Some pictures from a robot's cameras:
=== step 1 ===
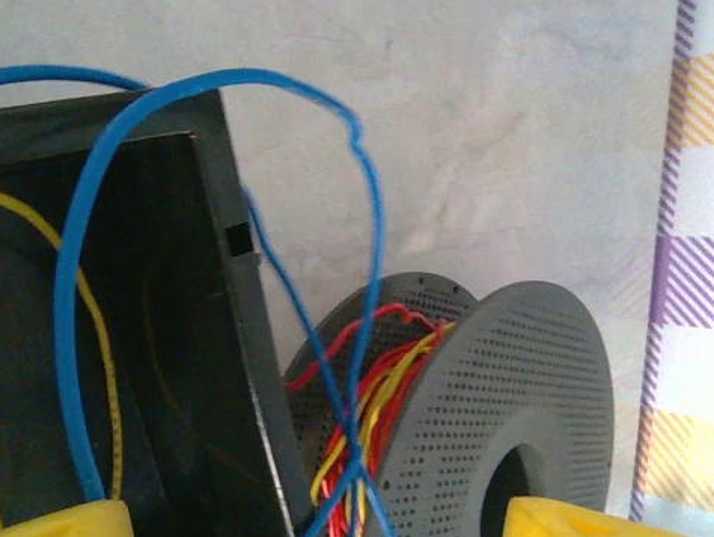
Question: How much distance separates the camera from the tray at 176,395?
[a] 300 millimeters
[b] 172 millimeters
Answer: b

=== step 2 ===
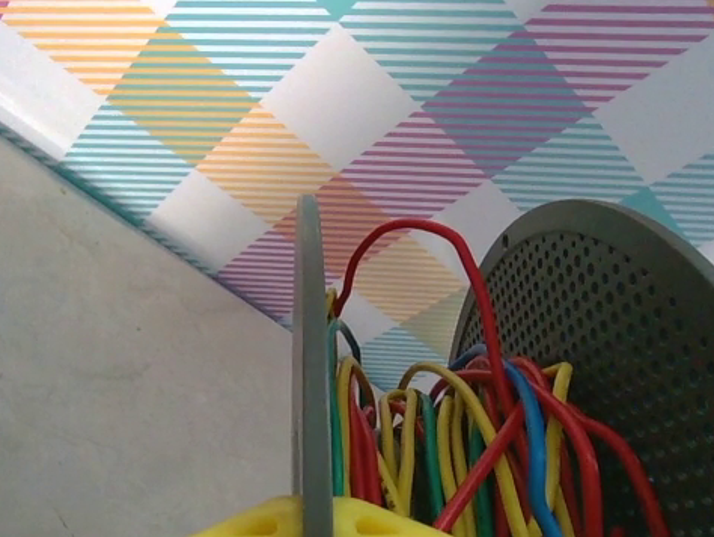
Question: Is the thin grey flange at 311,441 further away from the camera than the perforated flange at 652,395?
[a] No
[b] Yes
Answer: a

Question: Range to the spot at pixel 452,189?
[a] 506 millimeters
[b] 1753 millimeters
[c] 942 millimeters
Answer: a

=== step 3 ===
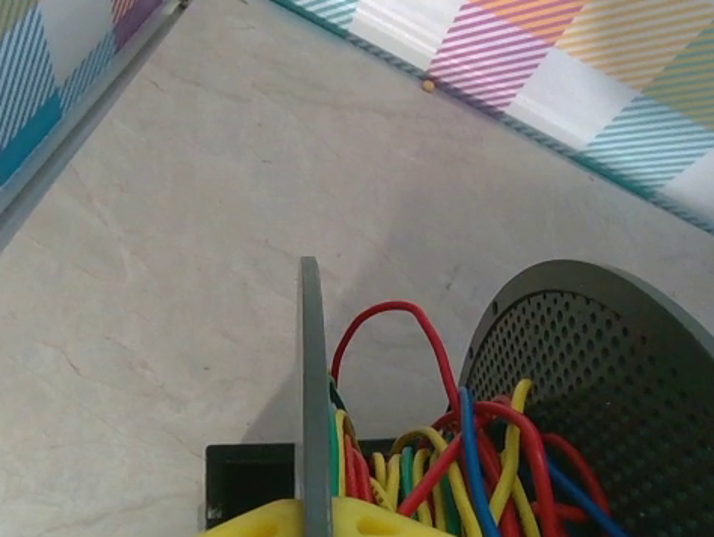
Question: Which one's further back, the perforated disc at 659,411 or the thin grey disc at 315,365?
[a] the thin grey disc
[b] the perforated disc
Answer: b

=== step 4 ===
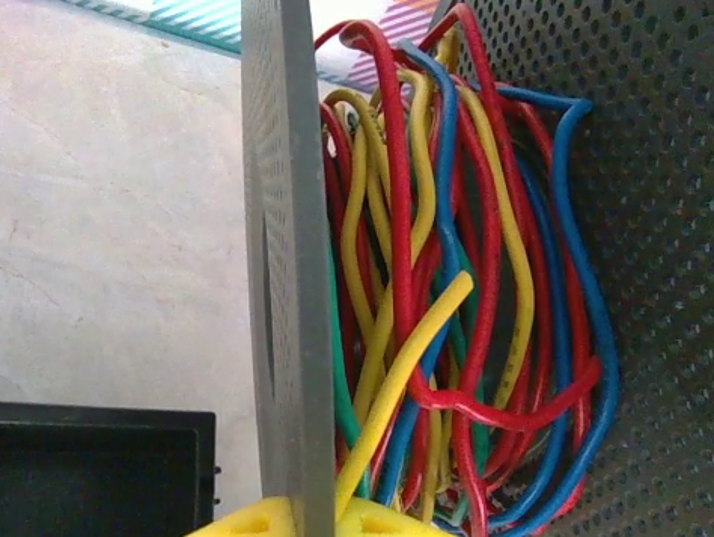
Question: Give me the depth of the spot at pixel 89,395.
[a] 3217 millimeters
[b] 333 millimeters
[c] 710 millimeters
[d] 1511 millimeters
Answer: b

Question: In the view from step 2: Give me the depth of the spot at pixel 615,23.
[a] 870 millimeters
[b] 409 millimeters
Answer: b

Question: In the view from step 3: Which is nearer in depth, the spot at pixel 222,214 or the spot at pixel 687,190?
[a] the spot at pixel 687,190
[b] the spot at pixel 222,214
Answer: b

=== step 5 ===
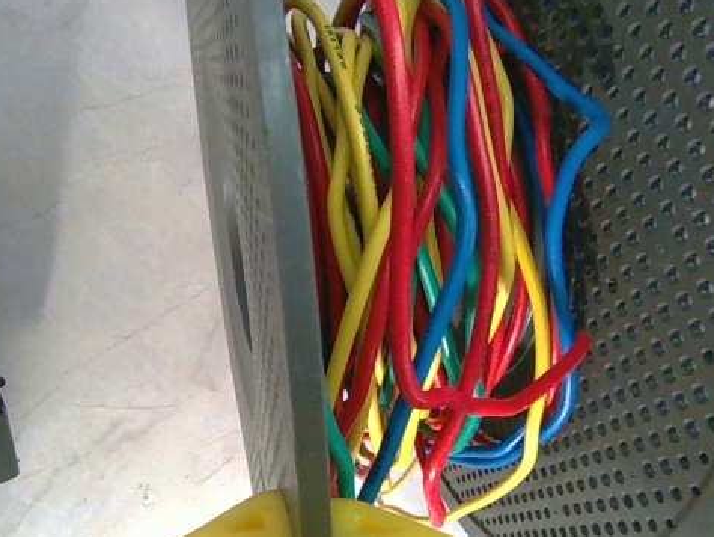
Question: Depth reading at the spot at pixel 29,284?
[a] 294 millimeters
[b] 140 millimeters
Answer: a

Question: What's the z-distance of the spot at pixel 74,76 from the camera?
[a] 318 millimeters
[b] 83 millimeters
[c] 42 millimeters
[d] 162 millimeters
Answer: a

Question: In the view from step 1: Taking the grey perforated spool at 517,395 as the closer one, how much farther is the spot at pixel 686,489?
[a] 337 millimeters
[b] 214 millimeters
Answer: a

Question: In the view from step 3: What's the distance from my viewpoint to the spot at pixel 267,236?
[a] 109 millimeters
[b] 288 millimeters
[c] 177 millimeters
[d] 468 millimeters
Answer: d

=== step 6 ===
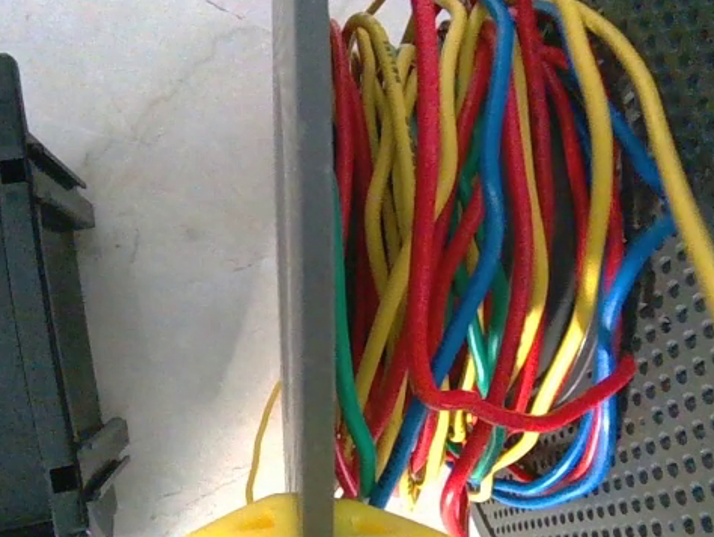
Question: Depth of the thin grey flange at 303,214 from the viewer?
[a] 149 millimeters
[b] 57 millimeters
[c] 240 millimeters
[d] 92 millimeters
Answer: b

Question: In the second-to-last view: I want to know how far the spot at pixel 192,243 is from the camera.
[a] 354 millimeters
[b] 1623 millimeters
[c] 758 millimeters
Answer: a

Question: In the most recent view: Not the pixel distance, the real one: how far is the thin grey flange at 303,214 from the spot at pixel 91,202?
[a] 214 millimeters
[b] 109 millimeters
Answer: a

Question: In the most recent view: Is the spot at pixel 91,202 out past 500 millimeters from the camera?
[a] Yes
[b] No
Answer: b

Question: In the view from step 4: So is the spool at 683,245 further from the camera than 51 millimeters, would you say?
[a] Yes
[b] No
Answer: a

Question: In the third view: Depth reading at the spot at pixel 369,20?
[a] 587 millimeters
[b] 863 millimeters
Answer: a

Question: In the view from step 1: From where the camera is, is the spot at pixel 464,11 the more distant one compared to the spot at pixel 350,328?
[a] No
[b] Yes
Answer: b

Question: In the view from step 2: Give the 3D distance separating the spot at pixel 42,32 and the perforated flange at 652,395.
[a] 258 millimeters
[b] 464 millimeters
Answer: b

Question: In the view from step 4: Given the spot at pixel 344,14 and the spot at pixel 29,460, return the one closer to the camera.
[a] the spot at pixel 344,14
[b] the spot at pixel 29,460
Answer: b

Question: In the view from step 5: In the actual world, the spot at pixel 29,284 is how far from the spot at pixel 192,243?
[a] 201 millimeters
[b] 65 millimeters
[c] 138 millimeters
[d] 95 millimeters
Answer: d

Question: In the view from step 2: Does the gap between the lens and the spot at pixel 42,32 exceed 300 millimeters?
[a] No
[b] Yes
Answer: b

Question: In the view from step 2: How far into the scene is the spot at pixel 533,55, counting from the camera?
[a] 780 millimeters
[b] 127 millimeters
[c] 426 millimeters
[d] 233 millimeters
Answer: c

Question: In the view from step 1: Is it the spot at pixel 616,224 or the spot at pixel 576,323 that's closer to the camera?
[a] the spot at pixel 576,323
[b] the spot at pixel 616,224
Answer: a

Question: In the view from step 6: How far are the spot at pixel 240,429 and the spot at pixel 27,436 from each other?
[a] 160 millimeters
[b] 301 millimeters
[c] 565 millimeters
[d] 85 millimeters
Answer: d

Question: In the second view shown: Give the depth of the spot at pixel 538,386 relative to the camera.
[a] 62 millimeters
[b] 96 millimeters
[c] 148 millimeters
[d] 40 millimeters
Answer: c

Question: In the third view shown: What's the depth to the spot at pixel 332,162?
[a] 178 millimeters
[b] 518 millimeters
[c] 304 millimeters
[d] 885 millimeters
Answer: b

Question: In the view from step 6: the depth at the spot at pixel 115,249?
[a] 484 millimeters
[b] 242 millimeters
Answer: b

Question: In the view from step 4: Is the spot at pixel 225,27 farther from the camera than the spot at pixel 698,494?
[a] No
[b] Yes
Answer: b

